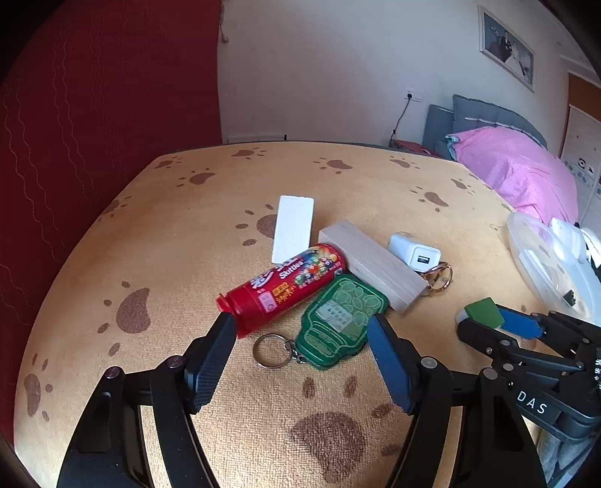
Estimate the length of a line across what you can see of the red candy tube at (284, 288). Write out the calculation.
True span: about 2.8 cm
Edges: (272, 268), (294, 305)
Span in pixels = sqrt((294 - 272)^2 + (305 - 268)^2) = 43 px
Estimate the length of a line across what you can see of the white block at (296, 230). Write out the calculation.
True span: about 2.9 cm
Edges: (275, 228), (309, 232)
Span in pixels = sqrt((309 - 275)^2 + (232 - 228)^2) = 34 px
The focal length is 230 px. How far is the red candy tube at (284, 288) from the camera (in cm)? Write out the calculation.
Depth = focal length * true span / span in pixels = 230 * 2.8 / 43 = 15.0 cm
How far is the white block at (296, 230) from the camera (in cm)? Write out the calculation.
Depth = focal length * true span / span in pixels = 230 * 2.9 / 34 = 19.6 cm
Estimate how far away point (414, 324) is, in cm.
15.2
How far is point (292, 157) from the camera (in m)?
0.372
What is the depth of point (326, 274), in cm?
15.4
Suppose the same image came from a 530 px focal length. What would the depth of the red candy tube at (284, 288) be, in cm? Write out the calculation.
Depth = focal length * true span / span in pixels = 530 * 2.8 / 43 = 34.5 cm
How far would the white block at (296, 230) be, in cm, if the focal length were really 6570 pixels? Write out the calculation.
Depth = focal length * true span / span in pixels = 6570 * 2.9 / 34 = 560.4 cm
